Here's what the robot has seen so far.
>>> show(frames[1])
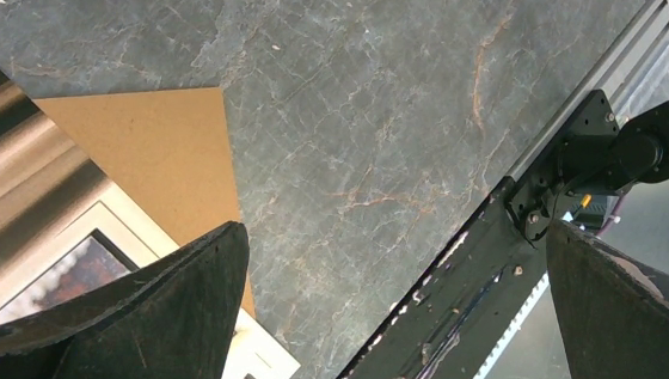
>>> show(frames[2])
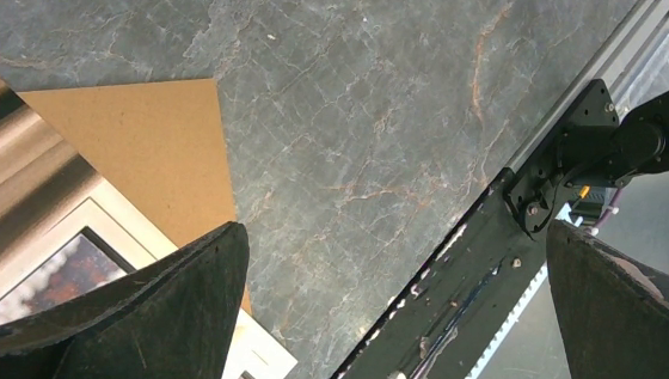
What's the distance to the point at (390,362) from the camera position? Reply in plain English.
0.433 meters.
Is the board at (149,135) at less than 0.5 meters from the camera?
Yep
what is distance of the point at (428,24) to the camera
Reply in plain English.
That's 0.426 meters.
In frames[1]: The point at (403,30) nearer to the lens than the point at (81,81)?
Nope
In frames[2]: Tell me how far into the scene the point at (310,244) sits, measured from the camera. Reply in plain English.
The point at (310,244) sits about 0.388 meters away.
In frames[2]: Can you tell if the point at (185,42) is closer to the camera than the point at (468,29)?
Yep
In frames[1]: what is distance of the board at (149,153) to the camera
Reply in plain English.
0.334 meters from the camera.
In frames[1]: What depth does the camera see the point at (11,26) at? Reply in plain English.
It's 0.299 meters away.
